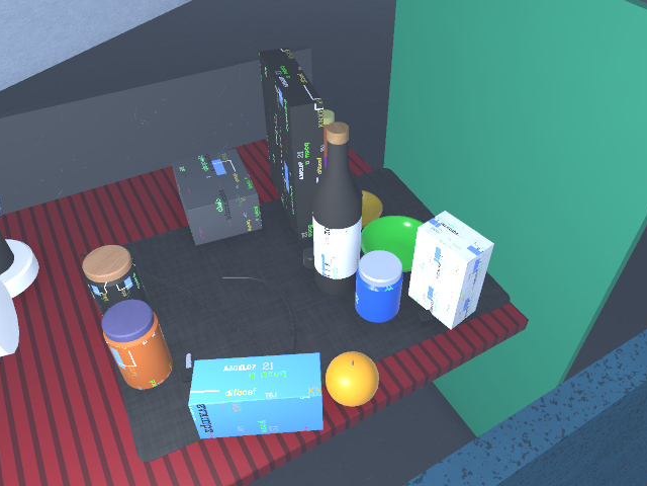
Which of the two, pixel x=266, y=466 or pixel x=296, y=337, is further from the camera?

Pixel x=296, y=337

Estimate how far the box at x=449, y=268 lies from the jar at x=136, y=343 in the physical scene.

Around 44.1 cm

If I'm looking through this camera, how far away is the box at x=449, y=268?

Around 79.0 cm

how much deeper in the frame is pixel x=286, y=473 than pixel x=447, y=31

Around 44.0 cm

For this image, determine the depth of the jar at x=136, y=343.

Around 72.2 cm

